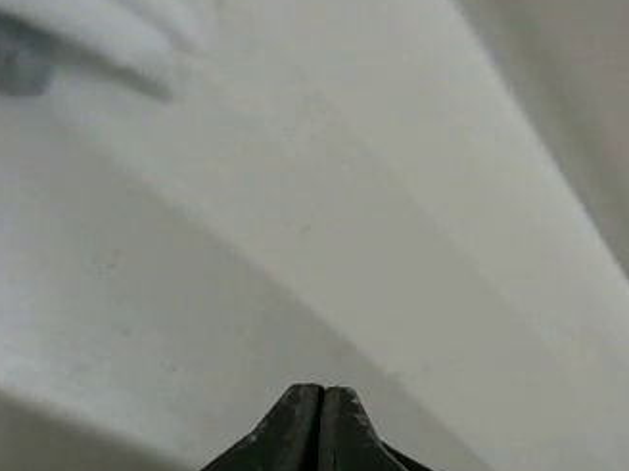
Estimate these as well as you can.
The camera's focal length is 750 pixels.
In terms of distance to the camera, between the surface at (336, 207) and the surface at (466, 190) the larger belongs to the surface at (466, 190).
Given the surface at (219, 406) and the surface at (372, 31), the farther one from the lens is the surface at (372, 31).
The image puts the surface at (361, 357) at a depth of 344 millimeters.
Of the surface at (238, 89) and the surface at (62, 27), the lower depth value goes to the surface at (62, 27).
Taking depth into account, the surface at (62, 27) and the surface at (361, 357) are 194 millimeters apart.
